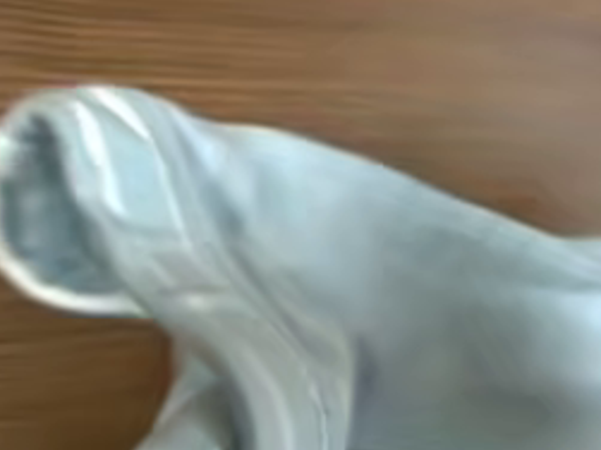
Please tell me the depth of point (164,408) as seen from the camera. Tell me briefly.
156 mm or so.

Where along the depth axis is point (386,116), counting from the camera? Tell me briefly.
196 mm or so.

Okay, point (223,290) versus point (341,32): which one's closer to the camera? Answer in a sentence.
Point (223,290) is nearer the lens.

